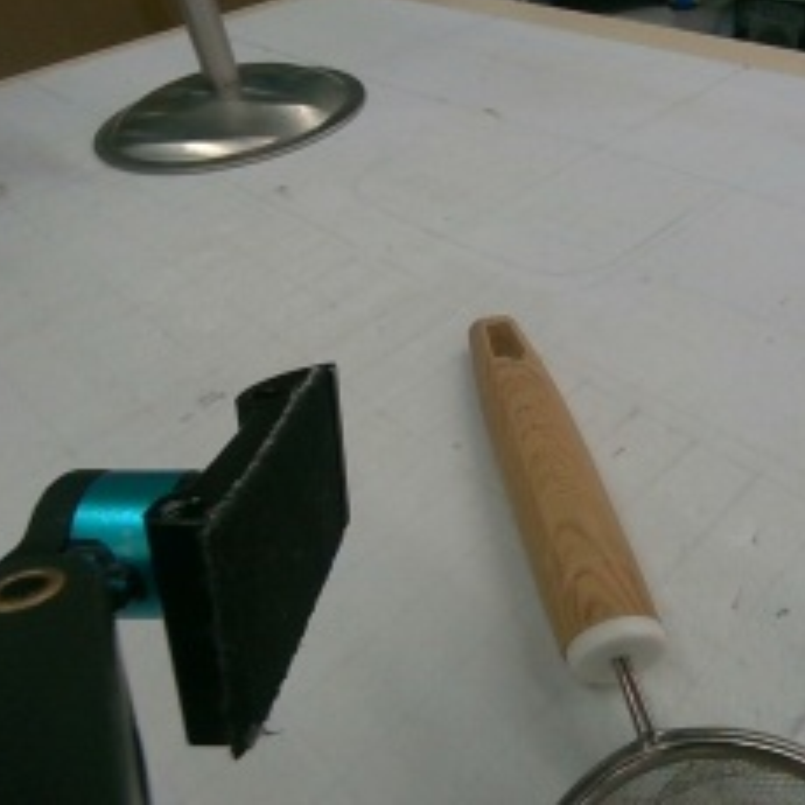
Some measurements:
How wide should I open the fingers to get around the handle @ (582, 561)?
2.0 cm
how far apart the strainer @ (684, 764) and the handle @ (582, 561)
4.1 cm
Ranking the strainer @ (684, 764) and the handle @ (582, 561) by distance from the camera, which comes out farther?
the handle
